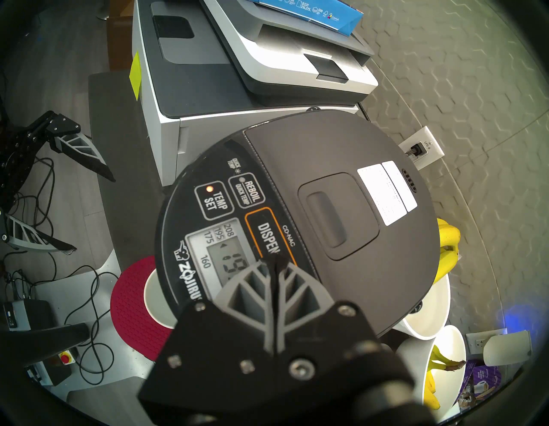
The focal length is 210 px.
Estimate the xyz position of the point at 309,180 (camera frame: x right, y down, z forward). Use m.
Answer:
(0.028, -0.020, 0.152)

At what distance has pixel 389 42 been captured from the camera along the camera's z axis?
40.2cm

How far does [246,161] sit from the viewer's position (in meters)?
0.144

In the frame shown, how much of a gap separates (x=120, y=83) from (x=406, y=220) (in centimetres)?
67.7

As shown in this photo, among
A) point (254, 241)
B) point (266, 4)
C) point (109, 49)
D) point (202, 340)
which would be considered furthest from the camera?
point (109, 49)

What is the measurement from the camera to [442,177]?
40.4 cm

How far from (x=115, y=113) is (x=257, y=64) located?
1.351ft

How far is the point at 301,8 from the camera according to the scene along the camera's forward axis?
9.80 inches

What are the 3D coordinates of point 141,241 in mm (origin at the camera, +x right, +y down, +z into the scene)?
(-248, 63, 378)

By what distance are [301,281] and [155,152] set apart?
0.374m

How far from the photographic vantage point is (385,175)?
18.7 cm

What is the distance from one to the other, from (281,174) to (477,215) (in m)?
0.474

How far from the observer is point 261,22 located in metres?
0.216

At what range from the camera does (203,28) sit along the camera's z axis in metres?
0.328

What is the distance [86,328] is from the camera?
76.4 centimetres

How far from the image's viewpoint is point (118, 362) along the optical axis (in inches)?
30.63

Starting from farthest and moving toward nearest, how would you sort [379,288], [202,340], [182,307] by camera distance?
1. [379,288]
2. [182,307]
3. [202,340]

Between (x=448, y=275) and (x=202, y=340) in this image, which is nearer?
(x=202, y=340)

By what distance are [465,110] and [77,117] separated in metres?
1.982

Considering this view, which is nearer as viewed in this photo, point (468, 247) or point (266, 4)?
point (266, 4)

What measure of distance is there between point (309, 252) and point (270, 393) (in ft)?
0.302

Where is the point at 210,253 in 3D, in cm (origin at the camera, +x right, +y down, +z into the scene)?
(-3.3, 2.4, 11.1)
